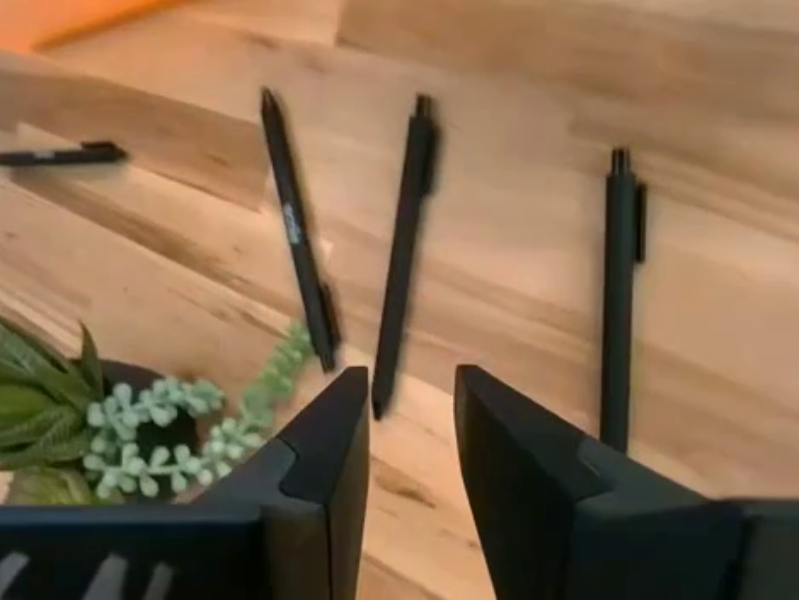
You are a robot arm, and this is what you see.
In the gripper's forward direction, the gap from the tips to the black pen at x=322, y=324 measures 14.6 centimetres.
The remaining forward travel before the fingers are even with the plant at x=11, y=409 is 11.2 centimetres.
The side of the gripper that the black pen at x=322, y=324 is on is the left.
The off-center distance of the plant at x=11, y=409 from the gripper centerline is 16.7 centimetres left.
